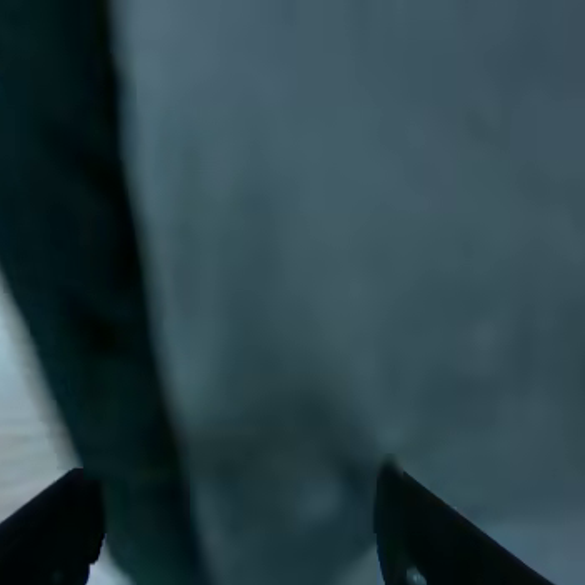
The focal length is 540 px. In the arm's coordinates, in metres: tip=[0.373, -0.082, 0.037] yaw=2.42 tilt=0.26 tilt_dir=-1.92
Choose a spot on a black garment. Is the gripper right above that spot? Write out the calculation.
Black garment: pixel (15, 152)
Spot straight below the gripper: (257, 389)
Offset right in the image: about -0.064 m
Offset up in the image: about 0.062 m
Image right, in the arm's axes = (cos(yaw), sin(yaw)) = (cos(2.42), sin(2.42)) = (-0.751, 0.661)
Image up, in the arm's axes = (-sin(yaw), cos(yaw)) = (-0.661, -0.751)
Move = offset right * image right + offset up * image up = -0.064 * (-0.751, 0.661) + 0.062 * (-0.661, -0.751) = (0.007, -0.089) m
Target = tip + move = (0.373, -0.082) + (0.007, -0.089) = (0.380, -0.171) m
Distance to move = sqrt(0.007^2 + (-0.089)^2) = 0.089 m
Lined up (within 0.02 m)? 0.089 >= 0.02, so no
